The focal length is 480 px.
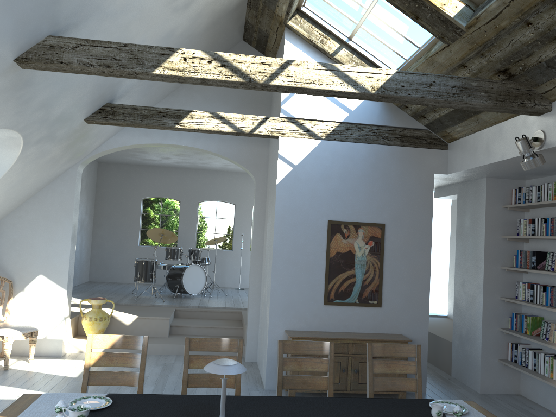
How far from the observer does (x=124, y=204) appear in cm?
1197

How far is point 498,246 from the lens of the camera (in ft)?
20.5

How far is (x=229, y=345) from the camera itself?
3864 millimetres

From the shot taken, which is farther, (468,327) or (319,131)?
(468,327)

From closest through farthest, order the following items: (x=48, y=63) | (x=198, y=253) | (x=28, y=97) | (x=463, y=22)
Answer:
(x=48, y=63) < (x=463, y=22) < (x=28, y=97) < (x=198, y=253)

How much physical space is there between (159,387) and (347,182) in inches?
132

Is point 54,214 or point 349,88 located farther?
point 54,214

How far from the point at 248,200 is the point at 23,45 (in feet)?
28.9

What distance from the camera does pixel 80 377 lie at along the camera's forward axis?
5.86m

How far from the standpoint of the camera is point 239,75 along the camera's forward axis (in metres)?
3.98

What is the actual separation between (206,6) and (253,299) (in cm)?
402

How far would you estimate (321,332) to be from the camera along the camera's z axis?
588 cm

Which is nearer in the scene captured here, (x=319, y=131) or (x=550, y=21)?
(x=550, y=21)

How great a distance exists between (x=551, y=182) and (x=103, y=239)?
976 cm

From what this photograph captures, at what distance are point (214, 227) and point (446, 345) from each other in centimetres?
682

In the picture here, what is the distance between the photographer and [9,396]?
510cm

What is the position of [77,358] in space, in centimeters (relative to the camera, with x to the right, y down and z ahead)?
(-279, 209, 669)

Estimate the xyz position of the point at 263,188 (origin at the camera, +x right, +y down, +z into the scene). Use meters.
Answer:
(-0.22, -0.31, 7.21)

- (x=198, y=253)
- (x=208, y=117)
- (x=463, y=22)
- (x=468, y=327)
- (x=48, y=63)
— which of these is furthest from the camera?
(x=198, y=253)

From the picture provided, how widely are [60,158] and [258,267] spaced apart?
3.10 meters

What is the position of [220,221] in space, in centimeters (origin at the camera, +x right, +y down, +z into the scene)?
(-147, 33, 1234)

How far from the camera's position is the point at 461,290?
6.74m

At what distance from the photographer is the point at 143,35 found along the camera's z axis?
4.91 metres
